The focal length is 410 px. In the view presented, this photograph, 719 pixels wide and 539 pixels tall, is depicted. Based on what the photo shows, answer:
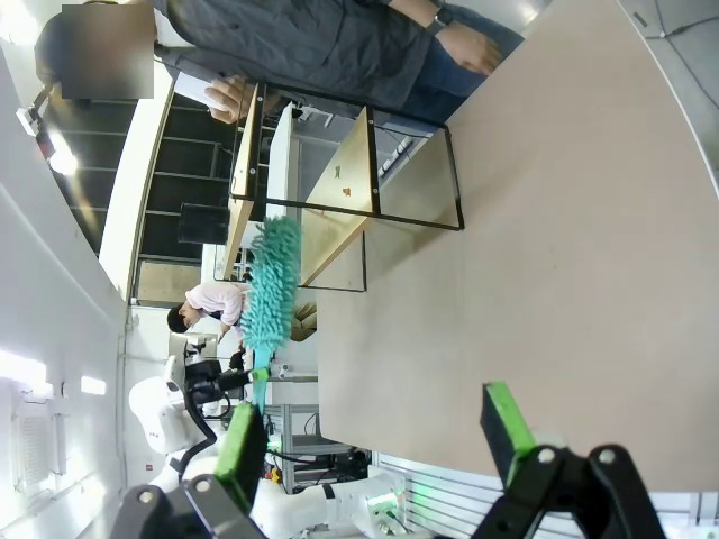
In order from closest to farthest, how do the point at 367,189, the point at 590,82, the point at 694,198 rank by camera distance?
the point at 694,198, the point at 590,82, the point at 367,189

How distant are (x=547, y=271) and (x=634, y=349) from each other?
158mm

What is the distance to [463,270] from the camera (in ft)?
2.022

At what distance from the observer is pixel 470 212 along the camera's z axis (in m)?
0.598

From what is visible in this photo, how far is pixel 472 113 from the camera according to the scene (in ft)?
1.923

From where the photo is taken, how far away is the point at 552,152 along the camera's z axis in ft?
1.450

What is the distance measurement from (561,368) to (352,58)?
62.1 centimetres

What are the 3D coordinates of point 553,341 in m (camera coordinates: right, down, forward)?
(0.238, 0.071, 0.444)

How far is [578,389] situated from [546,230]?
0.628ft

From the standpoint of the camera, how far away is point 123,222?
4141 millimetres

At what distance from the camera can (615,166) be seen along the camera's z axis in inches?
13.81

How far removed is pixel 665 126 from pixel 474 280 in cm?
35.7

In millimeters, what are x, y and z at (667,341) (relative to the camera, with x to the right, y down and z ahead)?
(278, 53, 284)

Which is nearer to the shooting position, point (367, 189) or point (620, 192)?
point (620, 192)

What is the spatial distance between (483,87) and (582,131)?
0.685ft

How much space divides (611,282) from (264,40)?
26.87 inches

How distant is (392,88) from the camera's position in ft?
2.421

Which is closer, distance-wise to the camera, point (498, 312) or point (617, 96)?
point (617, 96)

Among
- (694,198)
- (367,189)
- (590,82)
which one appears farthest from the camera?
(367,189)

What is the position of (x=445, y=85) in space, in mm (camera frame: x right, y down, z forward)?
(185, -394, 744)

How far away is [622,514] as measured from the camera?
0.066m

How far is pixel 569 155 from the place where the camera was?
416 mm
